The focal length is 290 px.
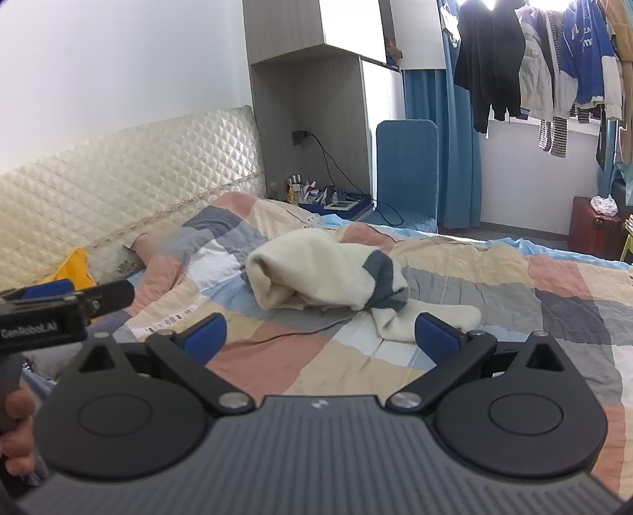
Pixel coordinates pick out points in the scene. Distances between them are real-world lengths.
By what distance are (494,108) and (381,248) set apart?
40.68 inches

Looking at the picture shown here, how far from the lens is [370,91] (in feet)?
4.943

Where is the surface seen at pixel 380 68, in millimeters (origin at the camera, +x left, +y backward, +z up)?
(-384, -1588, 1127)

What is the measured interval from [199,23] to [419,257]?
149.6 centimetres

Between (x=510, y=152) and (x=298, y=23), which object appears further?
(x=510, y=152)

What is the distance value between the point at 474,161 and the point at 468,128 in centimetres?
25.3

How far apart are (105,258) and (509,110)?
75.71 inches

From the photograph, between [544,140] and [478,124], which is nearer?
[478,124]

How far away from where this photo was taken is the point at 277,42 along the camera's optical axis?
1186 millimetres

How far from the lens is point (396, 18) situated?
1.732 m

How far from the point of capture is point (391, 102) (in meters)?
1.805

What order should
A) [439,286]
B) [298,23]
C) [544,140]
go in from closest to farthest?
[439,286] < [298,23] < [544,140]

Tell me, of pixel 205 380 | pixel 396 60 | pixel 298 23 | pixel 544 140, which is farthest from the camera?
pixel 396 60

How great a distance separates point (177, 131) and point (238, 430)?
128.4 cm

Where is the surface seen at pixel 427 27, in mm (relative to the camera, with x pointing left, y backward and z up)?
(-817, -1658, 1667)

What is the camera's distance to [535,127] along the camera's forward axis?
5.469ft

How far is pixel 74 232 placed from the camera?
76.4 centimetres

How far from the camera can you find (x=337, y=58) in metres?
1.414

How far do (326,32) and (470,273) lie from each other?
1.168 meters

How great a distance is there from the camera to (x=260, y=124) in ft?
4.774

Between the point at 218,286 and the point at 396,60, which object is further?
the point at 396,60

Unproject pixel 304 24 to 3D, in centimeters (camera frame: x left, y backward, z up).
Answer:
(6.8, -107.9, 103.0)

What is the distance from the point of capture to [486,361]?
7.5 centimetres
